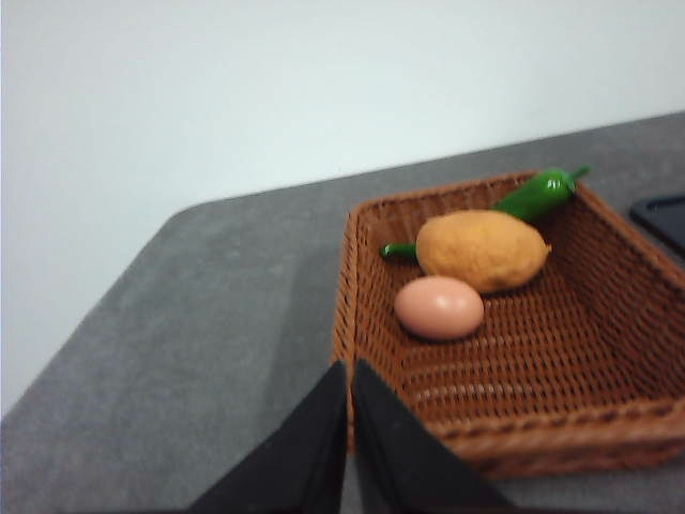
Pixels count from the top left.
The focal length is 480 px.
**In the image, is the tray at pixel (x=567, y=382) up or down from the green pepper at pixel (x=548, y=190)?**
down

**In the wrist camera image, does the egg need to be moved right or left to be at the green pepper?**
right

**Direction check: does moving the tray at pixel (x=567, y=382) to the egg mean going left or right in the image?**
left

**Do you think the egg is narrow enough for the gripper fingers if they open to 3 inches?**
Yes.

**Toward the green pepper, does the egg need to move up or down in the image?**
up

